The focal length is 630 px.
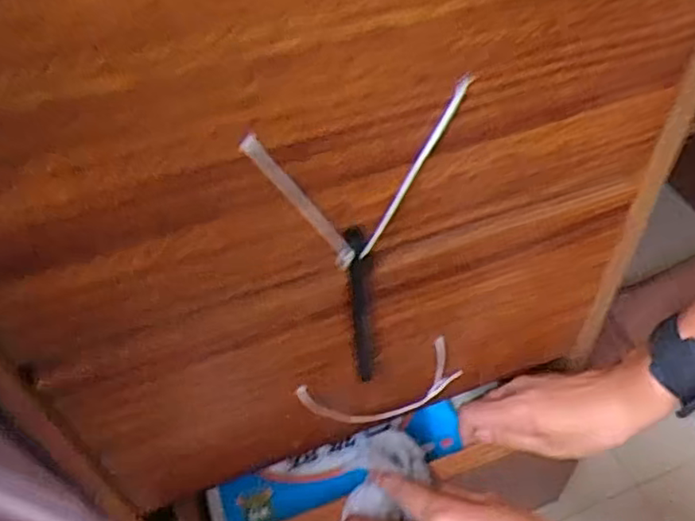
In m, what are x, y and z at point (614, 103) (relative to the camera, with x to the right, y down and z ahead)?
(0.131, -0.077, 0.311)

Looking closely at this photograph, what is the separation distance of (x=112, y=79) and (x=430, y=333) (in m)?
0.258

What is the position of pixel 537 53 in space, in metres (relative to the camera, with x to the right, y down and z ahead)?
(0.081, -0.089, 0.271)

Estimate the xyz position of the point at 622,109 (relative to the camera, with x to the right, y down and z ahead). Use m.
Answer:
(0.138, -0.076, 0.317)

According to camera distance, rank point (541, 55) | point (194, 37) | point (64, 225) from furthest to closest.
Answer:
point (541, 55) > point (64, 225) > point (194, 37)

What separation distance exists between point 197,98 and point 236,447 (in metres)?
0.263

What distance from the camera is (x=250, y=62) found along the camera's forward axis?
0.736 ft

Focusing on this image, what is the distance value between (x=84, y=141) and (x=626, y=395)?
1.237 ft

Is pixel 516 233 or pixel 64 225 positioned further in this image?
pixel 516 233

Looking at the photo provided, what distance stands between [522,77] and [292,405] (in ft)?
0.798

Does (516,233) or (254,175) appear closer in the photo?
(254,175)

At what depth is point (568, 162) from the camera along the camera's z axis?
33.1cm

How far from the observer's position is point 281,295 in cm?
32.6

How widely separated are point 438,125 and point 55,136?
153 millimetres

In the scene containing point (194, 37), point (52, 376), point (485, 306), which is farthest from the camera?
point (485, 306)

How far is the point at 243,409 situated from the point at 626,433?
0.257 meters

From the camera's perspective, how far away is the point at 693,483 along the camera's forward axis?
0.743m

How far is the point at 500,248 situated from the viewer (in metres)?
0.367

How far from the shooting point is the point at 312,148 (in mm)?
263

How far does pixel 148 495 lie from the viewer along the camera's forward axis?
0.415 m

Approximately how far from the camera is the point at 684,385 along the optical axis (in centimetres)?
39.8

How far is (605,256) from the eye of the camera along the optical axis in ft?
1.359

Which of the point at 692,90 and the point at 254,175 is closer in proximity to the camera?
the point at 254,175
